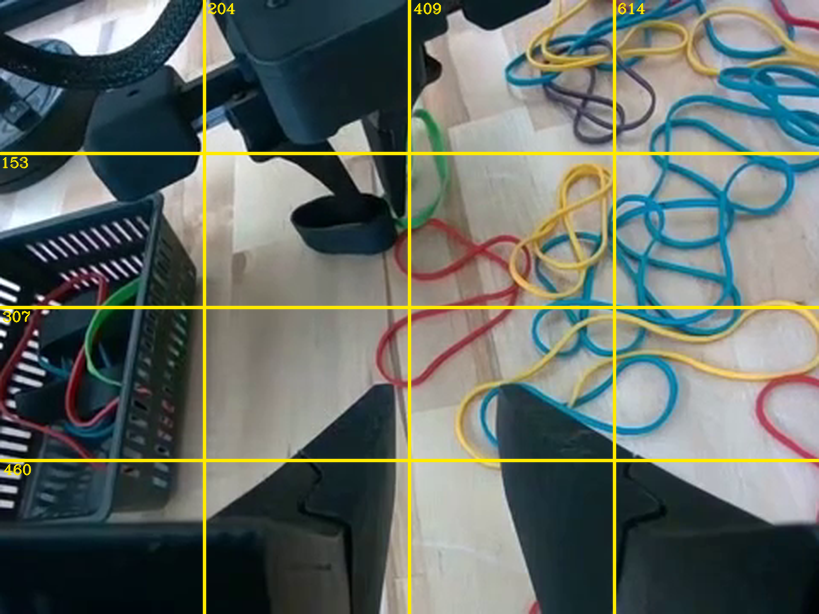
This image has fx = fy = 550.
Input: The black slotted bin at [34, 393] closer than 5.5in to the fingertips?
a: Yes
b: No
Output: b
